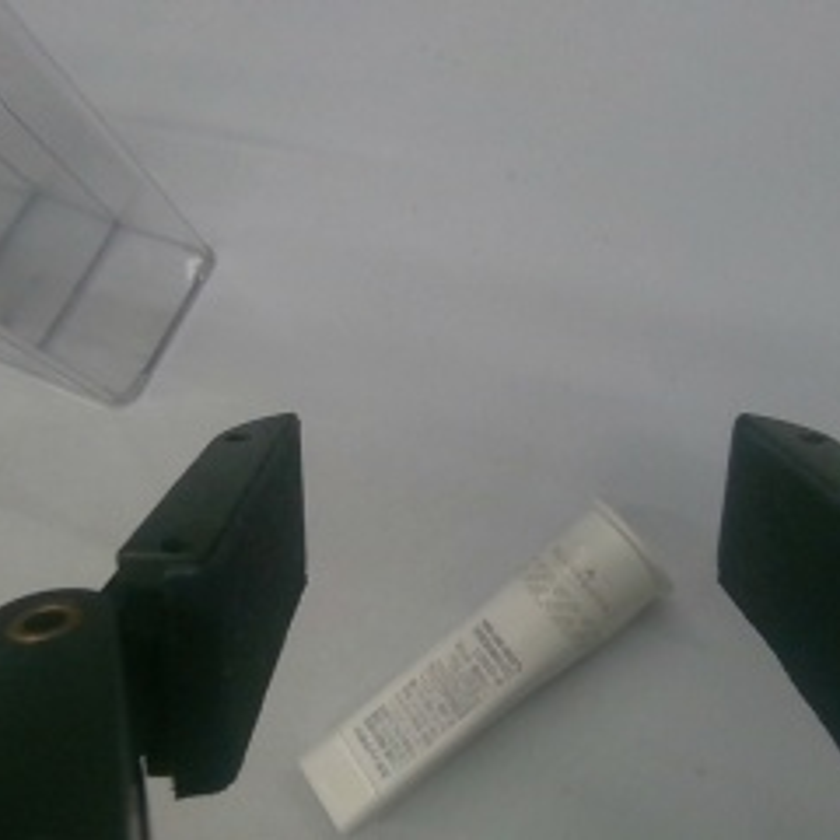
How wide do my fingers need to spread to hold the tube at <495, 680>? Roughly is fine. 20 millimetres wide.
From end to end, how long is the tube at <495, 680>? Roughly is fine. Best guess, 88 millimetres.
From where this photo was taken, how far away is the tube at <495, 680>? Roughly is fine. Roughly 161 millimetres.
